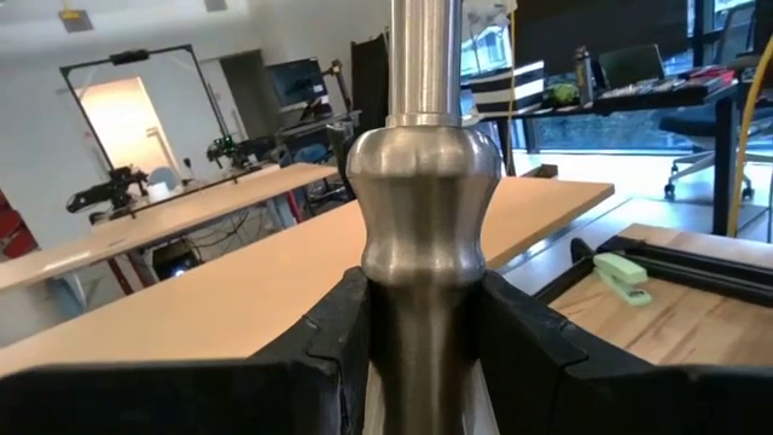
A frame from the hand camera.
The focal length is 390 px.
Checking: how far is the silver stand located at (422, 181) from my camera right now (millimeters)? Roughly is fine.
79 mm
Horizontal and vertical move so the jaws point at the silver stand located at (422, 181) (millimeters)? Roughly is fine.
left 4 mm; up 36 mm
